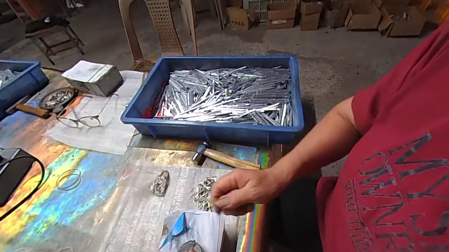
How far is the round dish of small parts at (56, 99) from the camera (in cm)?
67.8
